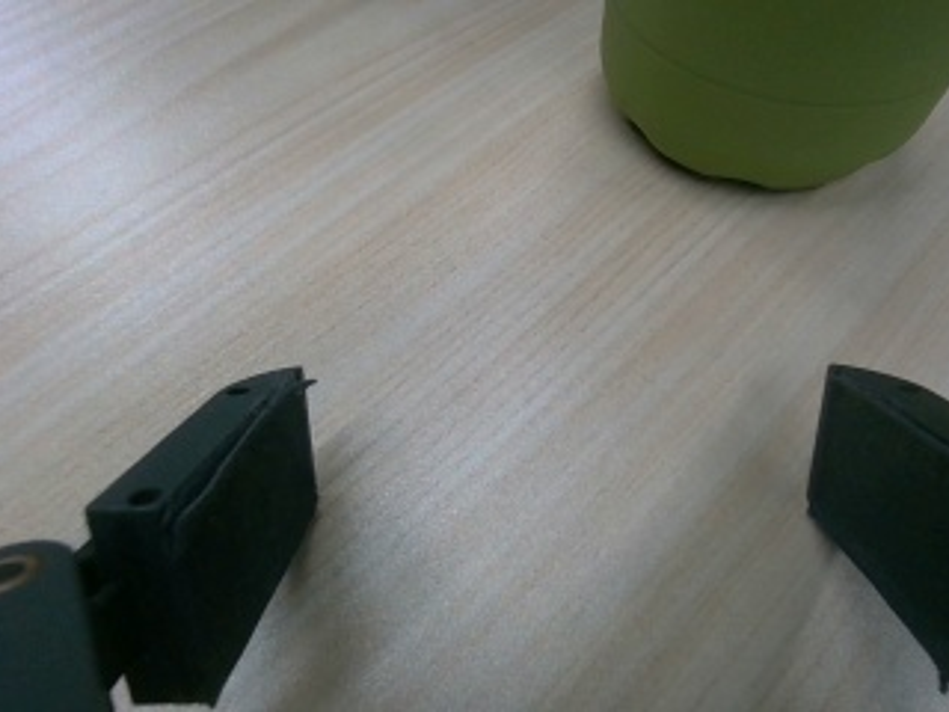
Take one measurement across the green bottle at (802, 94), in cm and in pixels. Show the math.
Physical size ≈ 6.1 cm
Edge pixels: (612, 94), (941, 94)
Size in the image = 941 - 612 = 329 px
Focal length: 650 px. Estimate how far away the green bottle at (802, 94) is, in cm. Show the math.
Depth = focal length × physical size / size in the image = 650 × 6.1 / 329 = 12.1 cm
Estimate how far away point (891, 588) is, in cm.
7.5
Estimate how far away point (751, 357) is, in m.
0.116
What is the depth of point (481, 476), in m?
0.105
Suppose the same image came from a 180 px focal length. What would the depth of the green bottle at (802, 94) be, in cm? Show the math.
Depth = focal length × physical size / size in the image = 180 × 6.1 / 329 = 3.3 cm
